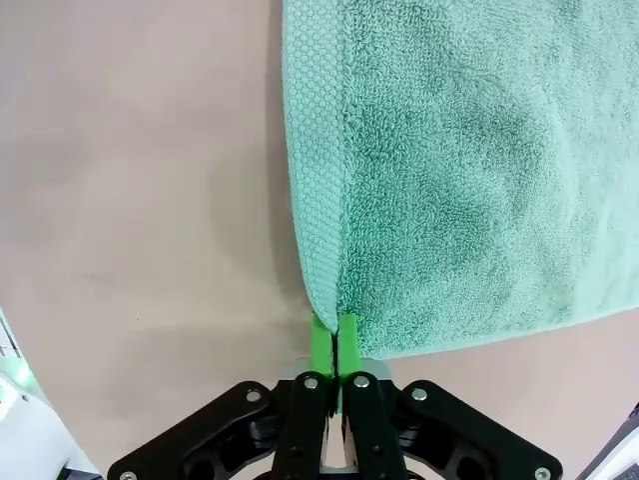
Am I right that the surface at <584, 317> is closer to the camera than the surface at <73, 166>, or not? Return a boolean. Answer: false
So how far away from us is the surface at <468, 117> in this picture (cm)? Answer in a sentence. Answer: It's about 13 centimetres away.
Estimate the true distance between the surface at <73, 166> and the surface at <468, 117>. In cm, please. Tell me briefly. Answer: 15 centimetres
how far away is the surface at <48, 53> from the surface at <279, 33>
In cm, please. Answer in a sentence. Answer: That's roughly 9 centimetres.
